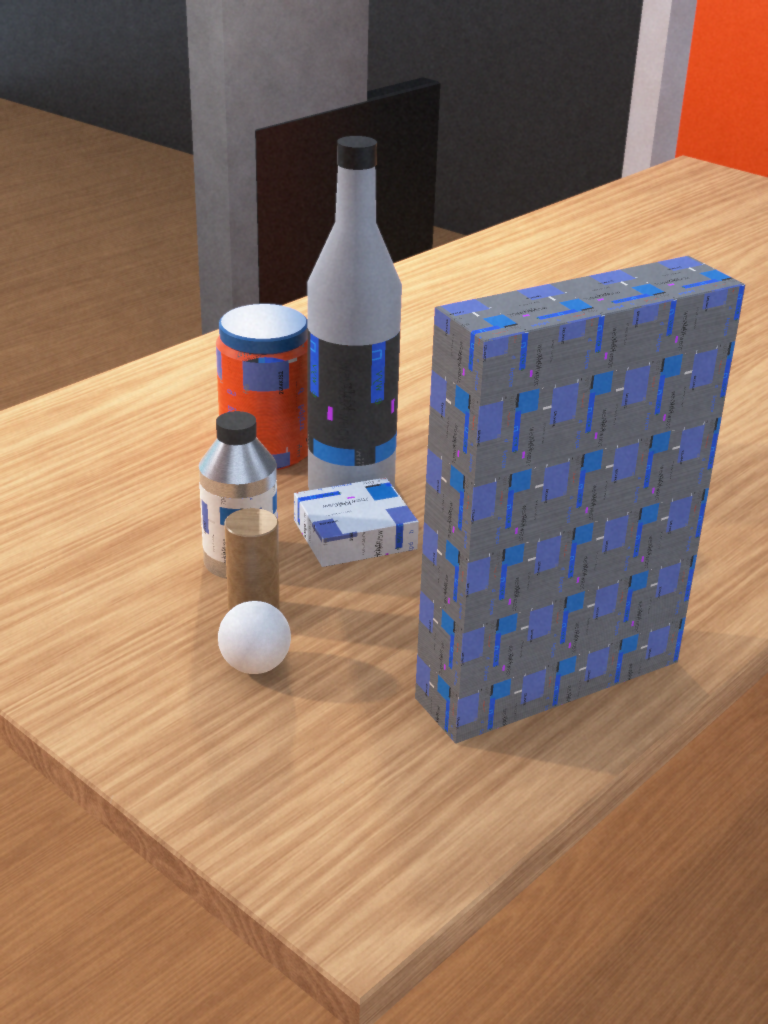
The estimated depth of the bottle seen at (x=233, y=482) from the camera is 1.00 meters.
Point (x=517, y=165) is at a depth of 4.09 meters.
The box seen at (x=355, y=521) has a depth from the camera of 1.07 meters.
Seen from the camera, point (x=223, y=342) lies at a depth of 1.14 meters.
Between point (x=691, y=857) and the cylinder seen at (x=252, y=557), the nearer to the camera turns out to be the cylinder seen at (x=252, y=557).
Of point (x=350, y=366) and point (x=401, y=418), the camera is farther from point (x=401, y=418).
The depth of point (x=621, y=154) is 3.85 meters.
Along the camera's viewing axis, point (x=158, y=365) is 1.37 meters out.
